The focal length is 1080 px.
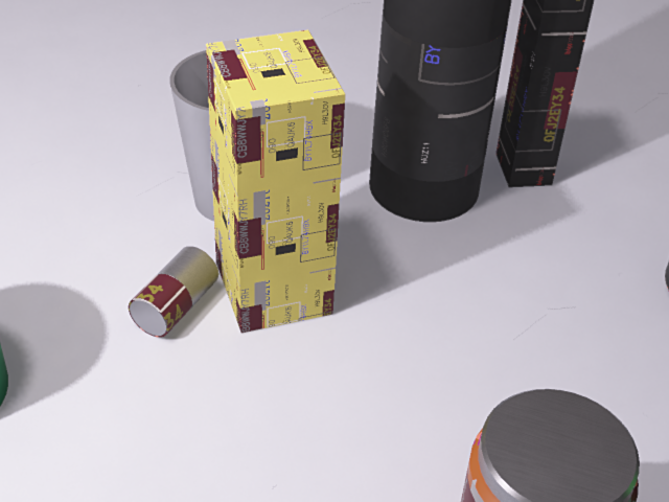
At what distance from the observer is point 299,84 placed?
632 millimetres

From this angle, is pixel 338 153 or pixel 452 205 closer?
pixel 338 153

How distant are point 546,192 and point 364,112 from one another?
17.6cm

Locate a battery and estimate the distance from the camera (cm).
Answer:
(174, 291), 72.0 cm

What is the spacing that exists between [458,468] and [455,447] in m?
0.016

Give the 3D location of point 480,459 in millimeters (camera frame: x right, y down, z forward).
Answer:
(75, 107, 556)

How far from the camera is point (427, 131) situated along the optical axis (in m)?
0.772

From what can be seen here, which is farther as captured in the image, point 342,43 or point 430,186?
point 342,43

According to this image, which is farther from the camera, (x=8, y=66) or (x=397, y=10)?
(x=8, y=66)

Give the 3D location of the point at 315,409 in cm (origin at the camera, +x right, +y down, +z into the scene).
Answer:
(-1.2, 10.1, 69.0)

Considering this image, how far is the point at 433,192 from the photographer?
810 mm

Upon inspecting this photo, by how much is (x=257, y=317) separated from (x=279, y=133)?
151 mm

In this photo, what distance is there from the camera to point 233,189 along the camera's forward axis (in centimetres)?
66.2

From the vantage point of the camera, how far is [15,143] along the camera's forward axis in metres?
0.881

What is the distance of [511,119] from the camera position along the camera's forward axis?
84.5 cm

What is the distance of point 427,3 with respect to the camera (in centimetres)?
70.7

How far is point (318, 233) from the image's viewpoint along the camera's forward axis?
2.282 ft

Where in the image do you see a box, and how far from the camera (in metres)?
(275,176), 0.652 metres

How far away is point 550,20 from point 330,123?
0.710 feet
